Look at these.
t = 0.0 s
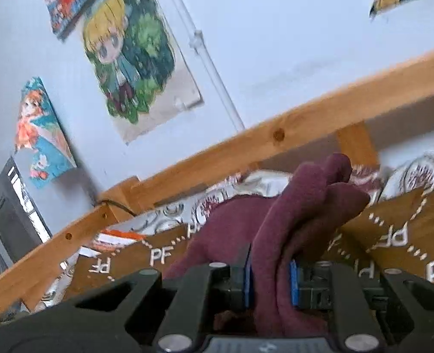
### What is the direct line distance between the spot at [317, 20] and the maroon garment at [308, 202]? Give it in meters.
0.429 m

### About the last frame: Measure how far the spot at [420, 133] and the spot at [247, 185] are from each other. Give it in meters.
0.290 m

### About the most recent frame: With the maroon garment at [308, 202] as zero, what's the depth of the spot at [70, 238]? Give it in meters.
0.492 m

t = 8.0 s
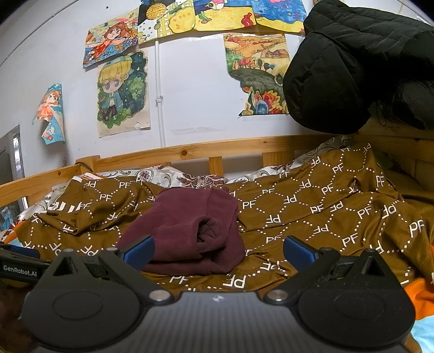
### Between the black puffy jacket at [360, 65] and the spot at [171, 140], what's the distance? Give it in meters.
0.691 m

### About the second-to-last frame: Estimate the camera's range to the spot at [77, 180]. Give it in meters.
0.941 m

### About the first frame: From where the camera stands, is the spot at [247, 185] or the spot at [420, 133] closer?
The spot at [420, 133]

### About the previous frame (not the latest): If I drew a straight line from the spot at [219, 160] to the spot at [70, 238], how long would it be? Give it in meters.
0.370 m

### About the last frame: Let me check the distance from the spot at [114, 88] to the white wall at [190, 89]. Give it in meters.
0.342 m

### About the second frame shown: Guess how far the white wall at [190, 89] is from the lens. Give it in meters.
0.710 m

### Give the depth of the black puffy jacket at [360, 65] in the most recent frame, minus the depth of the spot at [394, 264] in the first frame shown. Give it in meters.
0.061 m

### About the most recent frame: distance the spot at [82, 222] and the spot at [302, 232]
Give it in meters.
0.466 m

